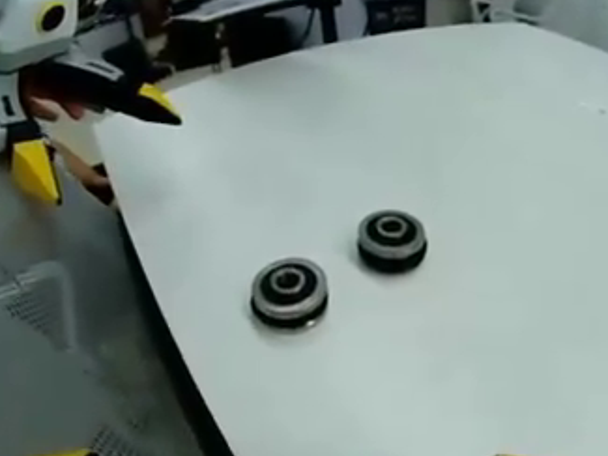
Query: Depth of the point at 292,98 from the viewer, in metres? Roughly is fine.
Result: Approximately 0.48 metres.
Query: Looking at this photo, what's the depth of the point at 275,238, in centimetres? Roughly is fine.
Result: Approximately 27 centimetres.
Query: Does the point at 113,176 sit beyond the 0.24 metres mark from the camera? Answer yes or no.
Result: Yes.
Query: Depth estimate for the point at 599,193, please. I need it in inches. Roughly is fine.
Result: Approximately 11 inches.
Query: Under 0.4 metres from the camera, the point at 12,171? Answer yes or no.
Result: Yes.
